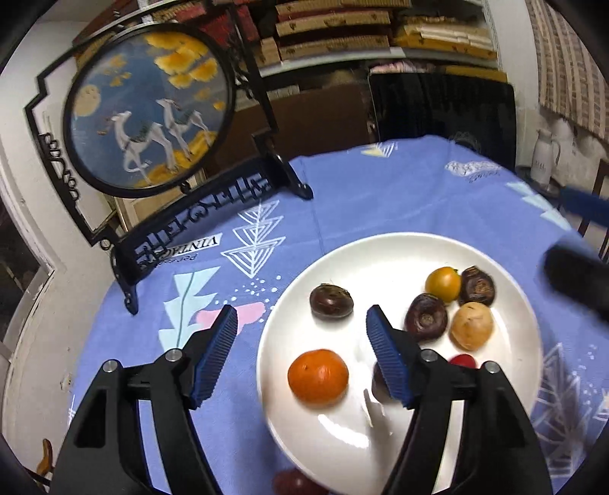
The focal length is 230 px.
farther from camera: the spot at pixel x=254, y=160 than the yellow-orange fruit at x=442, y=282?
Yes
